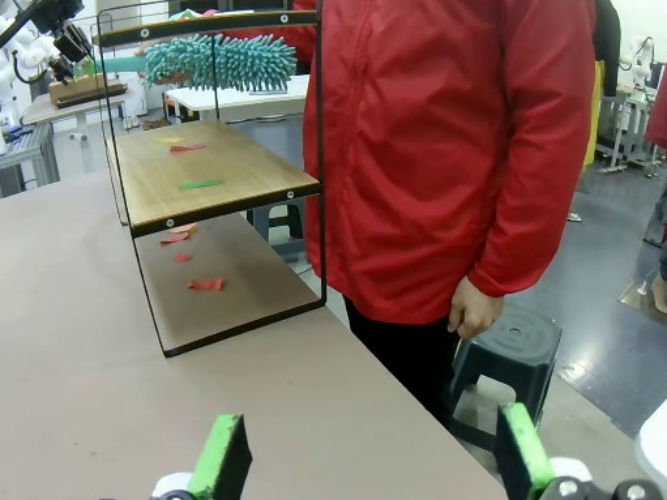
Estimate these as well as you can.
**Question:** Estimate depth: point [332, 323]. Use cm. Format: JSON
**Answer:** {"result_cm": 55.4}

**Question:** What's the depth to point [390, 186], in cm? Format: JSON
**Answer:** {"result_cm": 58.5}

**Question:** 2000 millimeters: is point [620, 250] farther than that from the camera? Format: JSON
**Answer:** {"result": true}

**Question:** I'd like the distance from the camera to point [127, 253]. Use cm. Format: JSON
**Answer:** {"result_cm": 70.6}

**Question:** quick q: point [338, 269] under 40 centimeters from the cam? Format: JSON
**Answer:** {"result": false}

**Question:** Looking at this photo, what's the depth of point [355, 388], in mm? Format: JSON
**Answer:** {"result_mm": 457}

